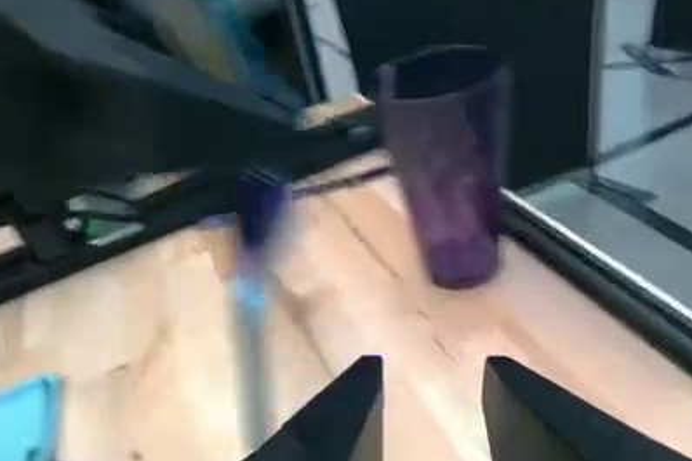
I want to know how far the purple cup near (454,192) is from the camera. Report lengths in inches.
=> about 14.7in
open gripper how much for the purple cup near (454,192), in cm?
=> about 7.5cm
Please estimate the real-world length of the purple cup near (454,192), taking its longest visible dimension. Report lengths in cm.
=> about 16.9cm
